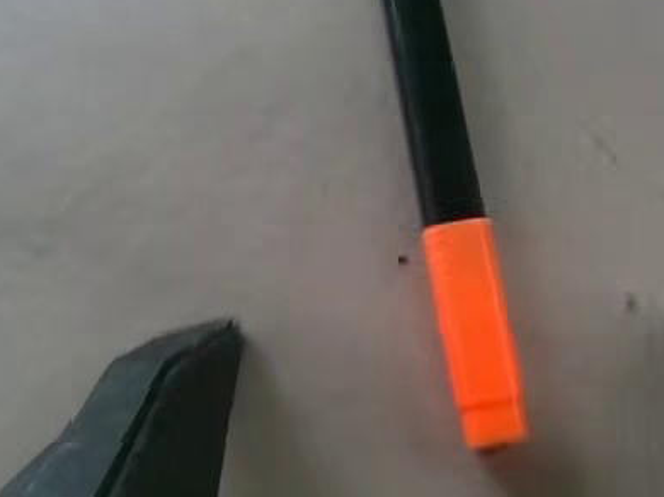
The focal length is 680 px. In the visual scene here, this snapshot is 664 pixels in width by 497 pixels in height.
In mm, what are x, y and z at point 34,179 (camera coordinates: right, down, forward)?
(-45, -10, 108)

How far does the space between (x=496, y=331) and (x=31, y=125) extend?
0.255 ft

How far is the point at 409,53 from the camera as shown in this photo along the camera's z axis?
10.5 centimetres

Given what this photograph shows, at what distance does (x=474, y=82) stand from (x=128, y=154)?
0.182 feet

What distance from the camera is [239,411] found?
10.0 cm

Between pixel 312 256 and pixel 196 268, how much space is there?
18mm

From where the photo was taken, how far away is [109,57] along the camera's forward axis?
0.369 ft

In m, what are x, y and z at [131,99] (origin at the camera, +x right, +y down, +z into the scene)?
(-0.031, -0.023, 0.111)

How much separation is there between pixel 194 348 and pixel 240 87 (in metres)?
0.045

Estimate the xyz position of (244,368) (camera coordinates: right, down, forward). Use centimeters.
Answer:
(-1.3, 1.8, 10.1)

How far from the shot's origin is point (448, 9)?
0.363 ft

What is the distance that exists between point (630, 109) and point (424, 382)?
56mm

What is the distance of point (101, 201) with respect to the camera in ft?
0.352

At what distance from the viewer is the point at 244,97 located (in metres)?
0.110

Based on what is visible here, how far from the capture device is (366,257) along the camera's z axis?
0.341ft

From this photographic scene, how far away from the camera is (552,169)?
0.106 metres

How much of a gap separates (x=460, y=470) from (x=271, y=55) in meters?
0.071

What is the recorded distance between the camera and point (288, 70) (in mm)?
110
